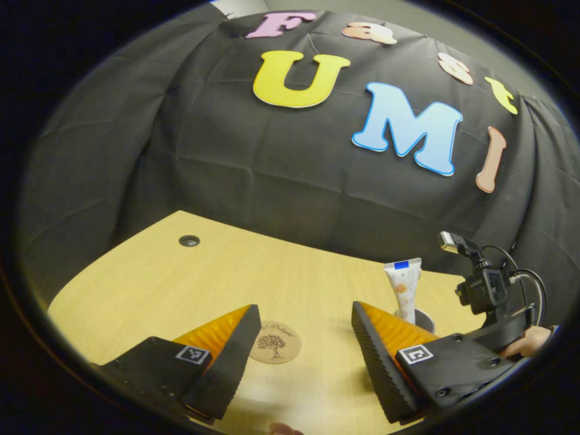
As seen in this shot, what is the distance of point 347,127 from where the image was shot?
0.594m

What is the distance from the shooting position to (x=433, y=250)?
0.671 metres

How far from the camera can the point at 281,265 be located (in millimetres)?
492

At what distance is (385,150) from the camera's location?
595 mm

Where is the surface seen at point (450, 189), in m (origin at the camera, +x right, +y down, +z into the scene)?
(0.638, -0.137, 0.573)

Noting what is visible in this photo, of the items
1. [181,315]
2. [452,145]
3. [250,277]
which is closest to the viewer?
[181,315]

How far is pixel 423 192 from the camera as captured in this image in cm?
61.8

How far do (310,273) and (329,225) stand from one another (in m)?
0.271

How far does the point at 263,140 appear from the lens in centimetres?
64.0

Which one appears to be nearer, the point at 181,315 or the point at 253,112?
the point at 181,315

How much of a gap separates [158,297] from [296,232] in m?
0.539

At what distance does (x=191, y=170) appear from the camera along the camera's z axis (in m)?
0.699

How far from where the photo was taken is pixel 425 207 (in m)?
0.632

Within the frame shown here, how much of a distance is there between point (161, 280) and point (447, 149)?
39.19 inches

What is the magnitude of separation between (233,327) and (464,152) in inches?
35.58

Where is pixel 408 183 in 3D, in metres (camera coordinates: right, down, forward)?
(0.441, -0.148, 0.618)

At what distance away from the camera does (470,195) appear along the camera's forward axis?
0.510 metres

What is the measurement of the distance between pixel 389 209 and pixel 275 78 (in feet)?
2.410

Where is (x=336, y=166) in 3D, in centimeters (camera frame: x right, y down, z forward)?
(16.0, -20.3, 63.8)

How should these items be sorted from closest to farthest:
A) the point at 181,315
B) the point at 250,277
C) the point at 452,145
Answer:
the point at 181,315 → the point at 250,277 → the point at 452,145

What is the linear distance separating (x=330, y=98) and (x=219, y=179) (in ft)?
1.779

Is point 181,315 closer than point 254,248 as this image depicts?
Yes

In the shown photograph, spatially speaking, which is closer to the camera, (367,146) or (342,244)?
(367,146)
